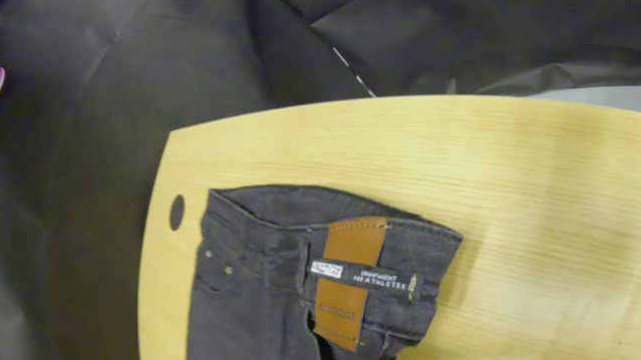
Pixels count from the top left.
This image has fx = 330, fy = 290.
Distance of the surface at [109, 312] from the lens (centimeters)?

47 centimeters

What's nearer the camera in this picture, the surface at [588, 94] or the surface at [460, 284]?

the surface at [460, 284]

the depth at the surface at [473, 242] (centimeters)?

17 centimeters

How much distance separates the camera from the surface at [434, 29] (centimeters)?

70 centimeters

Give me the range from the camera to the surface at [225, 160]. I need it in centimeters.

40 centimeters

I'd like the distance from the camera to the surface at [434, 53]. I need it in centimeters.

79 centimeters

